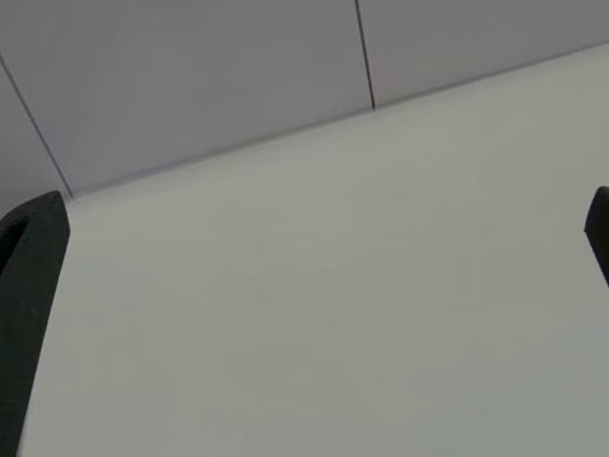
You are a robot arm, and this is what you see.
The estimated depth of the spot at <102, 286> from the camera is 28 inches.
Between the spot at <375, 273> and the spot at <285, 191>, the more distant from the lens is the spot at <285, 191>.
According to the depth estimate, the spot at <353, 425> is 21 inches from the camera.
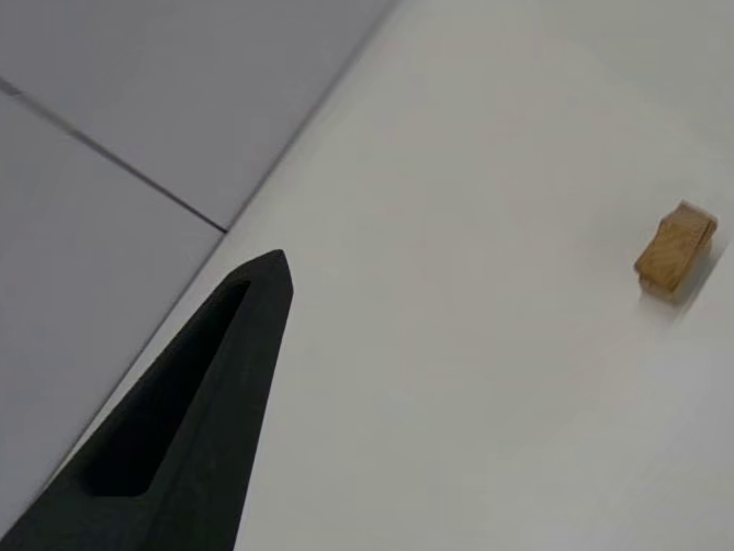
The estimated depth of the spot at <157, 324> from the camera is 28 inches.
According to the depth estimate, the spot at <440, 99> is 26 inches from the camera.
